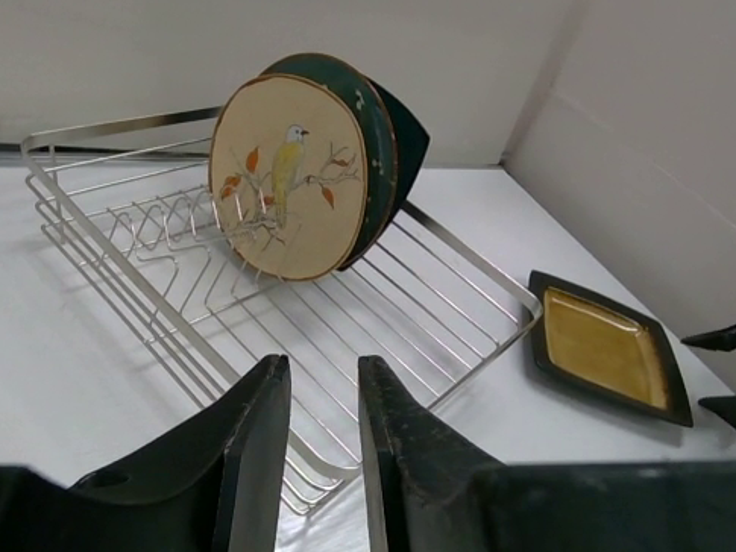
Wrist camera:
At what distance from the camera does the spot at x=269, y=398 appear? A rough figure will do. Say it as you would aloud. One hundred sixteen millimetres
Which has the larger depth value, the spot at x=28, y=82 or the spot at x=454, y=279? The spot at x=454, y=279
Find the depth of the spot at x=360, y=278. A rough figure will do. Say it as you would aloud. Six hundred eighty-eight millimetres
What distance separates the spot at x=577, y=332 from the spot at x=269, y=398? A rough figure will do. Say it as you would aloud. Six hundred eighty millimetres
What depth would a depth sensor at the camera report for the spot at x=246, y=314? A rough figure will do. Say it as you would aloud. Five hundred eighty-one millimetres
